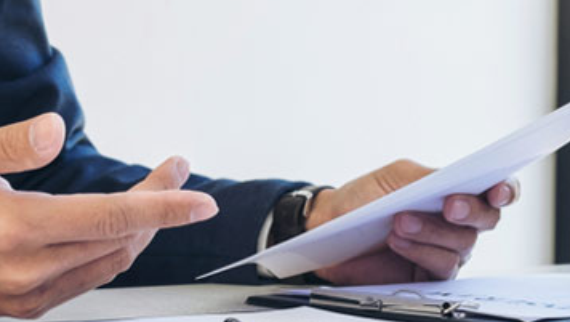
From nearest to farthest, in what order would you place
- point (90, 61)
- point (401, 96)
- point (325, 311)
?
point (325, 311) < point (90, 61) < point (401, 96)

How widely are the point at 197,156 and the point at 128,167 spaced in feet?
4.15

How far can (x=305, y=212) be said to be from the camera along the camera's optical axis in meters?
1.18

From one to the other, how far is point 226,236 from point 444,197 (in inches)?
8.9

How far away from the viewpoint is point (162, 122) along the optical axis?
251 centimetres

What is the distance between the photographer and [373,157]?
2.82 meters

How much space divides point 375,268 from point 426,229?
8cm

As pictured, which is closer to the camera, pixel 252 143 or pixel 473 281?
pixel 473 281

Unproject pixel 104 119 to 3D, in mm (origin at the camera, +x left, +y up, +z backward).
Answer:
(350, 81, -2427)

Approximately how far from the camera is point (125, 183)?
1.27 meters

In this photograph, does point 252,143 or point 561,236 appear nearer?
point 252,143

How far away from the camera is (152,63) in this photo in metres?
2.49

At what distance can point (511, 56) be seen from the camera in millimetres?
3085

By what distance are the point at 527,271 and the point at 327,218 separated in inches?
11.2

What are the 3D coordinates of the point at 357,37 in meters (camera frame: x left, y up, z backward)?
(-0.17, 0.28, -2.79)

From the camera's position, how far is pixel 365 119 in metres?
2.82

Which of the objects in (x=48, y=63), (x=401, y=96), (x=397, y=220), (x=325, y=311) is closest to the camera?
(x=325, y=311)

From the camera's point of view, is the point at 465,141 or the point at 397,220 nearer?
the point at 397,220

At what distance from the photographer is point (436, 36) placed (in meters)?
2.93

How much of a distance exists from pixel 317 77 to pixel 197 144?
13.5 inches

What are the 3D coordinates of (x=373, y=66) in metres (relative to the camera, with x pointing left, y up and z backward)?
(-0.20, 0.22, -2.82)

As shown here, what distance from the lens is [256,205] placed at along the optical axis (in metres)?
1.17

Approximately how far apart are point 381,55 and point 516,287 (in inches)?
72.3
